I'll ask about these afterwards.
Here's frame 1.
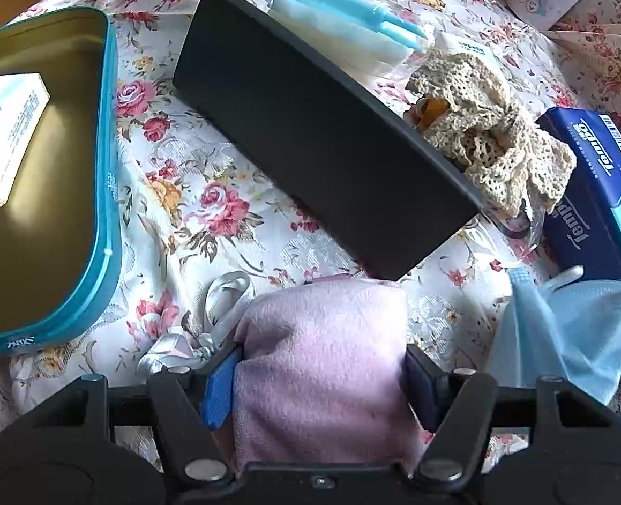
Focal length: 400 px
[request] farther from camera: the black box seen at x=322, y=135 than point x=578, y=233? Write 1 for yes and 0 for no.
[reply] 0
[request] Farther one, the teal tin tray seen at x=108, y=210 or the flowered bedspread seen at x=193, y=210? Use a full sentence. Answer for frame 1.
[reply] Between the flowered bedspread seen at x=193, y=210 and the teal tin tray seen at x=108, y=210, the one that lies farther from the camera is the flowered bedspread.
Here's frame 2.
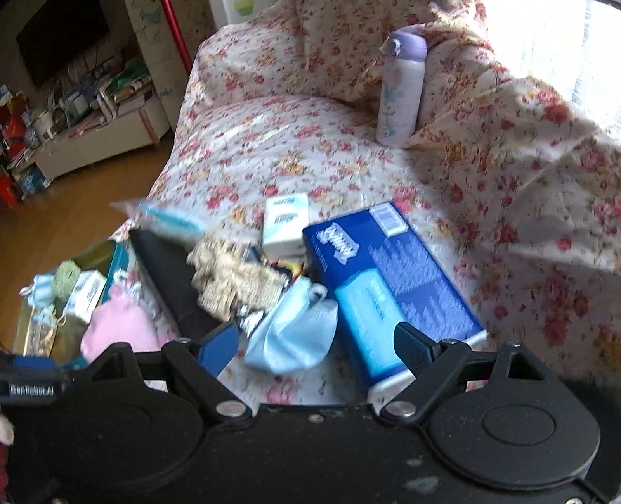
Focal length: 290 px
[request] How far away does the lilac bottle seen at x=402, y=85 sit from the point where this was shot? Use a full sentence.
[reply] The lilac bottle seen at x=402, y=85 lies at roughly 36.4 centimetres from the camera.
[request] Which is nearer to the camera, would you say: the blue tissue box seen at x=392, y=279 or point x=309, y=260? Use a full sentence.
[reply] In this photo, of the blue tissue box seen at x=392, y=279 and point x=309, y=260, the one closer to the camera is the blue tissue box seen at x=392, y=279.
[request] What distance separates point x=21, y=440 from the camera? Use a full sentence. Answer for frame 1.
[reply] As far as I can tell, point x=21, y=440 is 5.7 centimetres from the camera.
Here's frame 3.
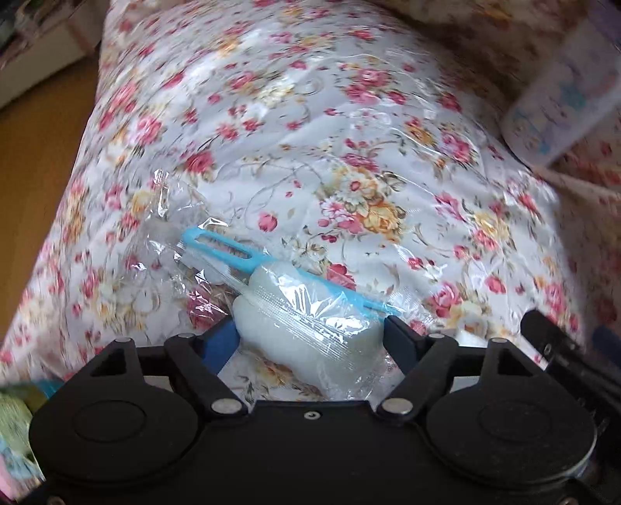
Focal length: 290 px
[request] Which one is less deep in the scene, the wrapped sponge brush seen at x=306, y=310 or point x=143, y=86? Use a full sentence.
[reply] Of the wrapped sponge brush seen at x=306, y=310 and point x=143, y=86, the lower depth value goes to the wrapped sponge brush seen at x=306, y=310.
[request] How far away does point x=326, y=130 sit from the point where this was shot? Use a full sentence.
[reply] Looking through the camera, point x=326, y=130 is about 19.5 centimetres away.
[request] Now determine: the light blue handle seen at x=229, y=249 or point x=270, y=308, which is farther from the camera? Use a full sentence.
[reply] From the camera's viewpoint, the farther of the light blue handle seen at x=229, y=249 and point x=270, y=308 is the light blue handle seen at x=229, y=249.
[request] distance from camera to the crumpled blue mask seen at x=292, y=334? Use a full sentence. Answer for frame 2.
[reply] The camera's distance to the crumpled blue mask seen at x=292, y=334 comes out to 20.0 centimetres.
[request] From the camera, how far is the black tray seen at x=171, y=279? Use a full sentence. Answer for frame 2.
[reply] As far as I can tell, the black tray seen at x=171, y=279 is 25.2 centimetres from the camera.
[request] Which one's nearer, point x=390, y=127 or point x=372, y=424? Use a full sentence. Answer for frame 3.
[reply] Between point x=390, y=127 and point x=372, y=424, the one that comes first in depth is point x=372, y=424.
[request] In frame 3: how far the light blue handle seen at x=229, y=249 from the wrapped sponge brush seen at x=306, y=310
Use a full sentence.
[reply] The real-world distance between the light blue handle seen at x=229, y=249 and the wrapped sponge brush seen at x=306, y=310 is approximately 7.0 centimetres.
